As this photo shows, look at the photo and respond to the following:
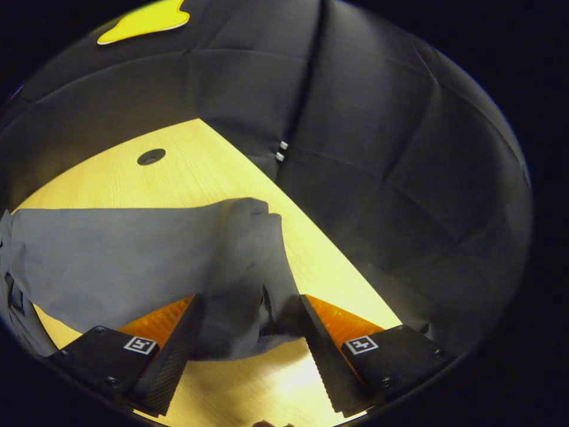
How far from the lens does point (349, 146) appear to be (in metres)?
0.44

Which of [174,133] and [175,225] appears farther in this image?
[174,133]

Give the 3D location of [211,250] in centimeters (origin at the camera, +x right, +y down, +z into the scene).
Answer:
(-6.5, 3.8, 16.0)

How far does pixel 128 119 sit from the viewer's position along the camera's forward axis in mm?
244

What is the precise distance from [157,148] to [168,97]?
145 mm

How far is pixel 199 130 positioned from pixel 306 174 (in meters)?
0.33

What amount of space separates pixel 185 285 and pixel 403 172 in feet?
1.71

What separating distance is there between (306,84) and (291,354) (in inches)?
22.23

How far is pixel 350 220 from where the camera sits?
0.57m

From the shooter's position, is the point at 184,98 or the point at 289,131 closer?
the point at 184,98

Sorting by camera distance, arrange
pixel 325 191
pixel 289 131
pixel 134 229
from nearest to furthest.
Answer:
pixel 134 229 < pixel 289 131 < pixel 325 191

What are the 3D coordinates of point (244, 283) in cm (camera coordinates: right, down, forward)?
(-3.0, 6.4, 14.1)

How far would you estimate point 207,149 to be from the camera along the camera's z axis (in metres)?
0.28

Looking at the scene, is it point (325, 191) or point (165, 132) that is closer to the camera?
point (165, 132)

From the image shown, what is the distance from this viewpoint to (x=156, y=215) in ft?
0.57

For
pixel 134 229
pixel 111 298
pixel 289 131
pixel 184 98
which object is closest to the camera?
pixel 111 298

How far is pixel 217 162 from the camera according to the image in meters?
0.25

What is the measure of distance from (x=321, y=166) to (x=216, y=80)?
0.37 m

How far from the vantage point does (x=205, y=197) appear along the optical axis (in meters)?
0.21

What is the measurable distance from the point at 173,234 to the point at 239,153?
0.18 metres

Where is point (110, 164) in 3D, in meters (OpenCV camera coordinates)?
(-0.302, -0.106, 0.222)

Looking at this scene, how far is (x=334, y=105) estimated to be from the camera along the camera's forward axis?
38.5 cm

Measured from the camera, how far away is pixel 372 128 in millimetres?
385
